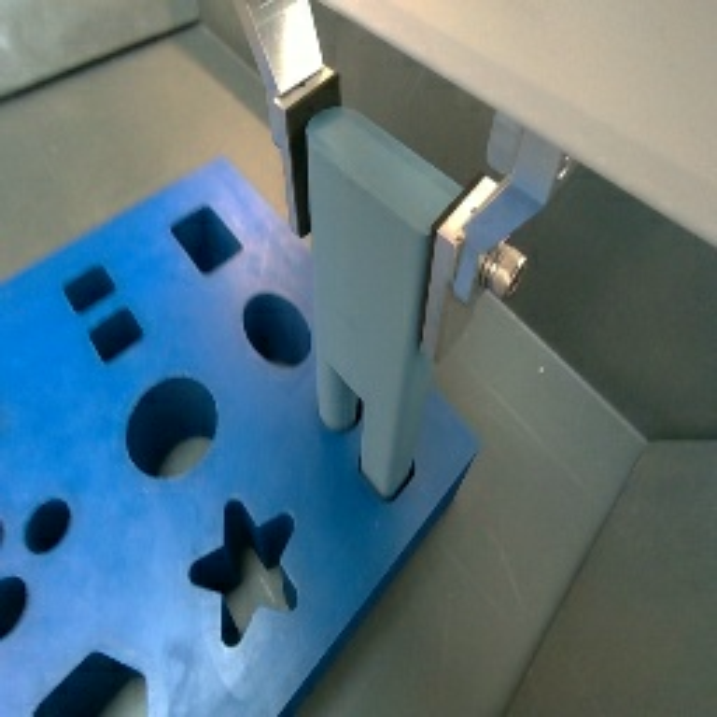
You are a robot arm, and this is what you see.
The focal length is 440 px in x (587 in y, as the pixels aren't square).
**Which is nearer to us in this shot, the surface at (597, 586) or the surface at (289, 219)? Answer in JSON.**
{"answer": "surface at (289, 219)"}

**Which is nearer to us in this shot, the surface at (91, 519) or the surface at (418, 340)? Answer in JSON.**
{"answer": "surface at (418, 340)"}

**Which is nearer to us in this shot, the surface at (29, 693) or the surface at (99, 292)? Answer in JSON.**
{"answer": "surface at (29, 693)"}

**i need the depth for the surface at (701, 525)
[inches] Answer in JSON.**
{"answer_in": 8.5}

